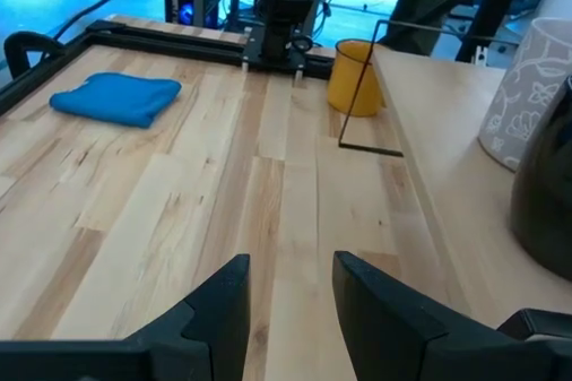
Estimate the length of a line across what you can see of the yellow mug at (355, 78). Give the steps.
True span ≈ 12.7 cm
Edges: (355, 40), (355, 115)
Span in pixels = 115 - 40 = 75 px
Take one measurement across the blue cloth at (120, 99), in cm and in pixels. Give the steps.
True span ≈ 15.3 cm
Edges: (64, 92), (168, 105)
Span in pixels = √((168 - 64)² + (105 - 92)²) = 105 px
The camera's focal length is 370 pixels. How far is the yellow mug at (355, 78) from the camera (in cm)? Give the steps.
Depth = focal length × true span / span in pixels = 370 × 12.7 / 75 = 62.7 cm
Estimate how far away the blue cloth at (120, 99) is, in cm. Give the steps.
Depth = focal length × true span / span in pixels = 370 × 15.3 / 105 = 53.9 cm
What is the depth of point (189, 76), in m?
0.673
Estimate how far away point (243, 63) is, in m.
0.719
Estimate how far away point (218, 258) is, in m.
0.375
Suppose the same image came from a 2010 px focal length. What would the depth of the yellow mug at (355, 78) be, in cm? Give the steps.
Depth = focal length × true span / span in pixels = 2010 × 12.7 / 75 = 340.4 cm
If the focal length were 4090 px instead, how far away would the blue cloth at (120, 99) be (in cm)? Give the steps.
Depth = focal length × true span / span in pixels = 4090 × 15.3 / 105 = 596.0 cm
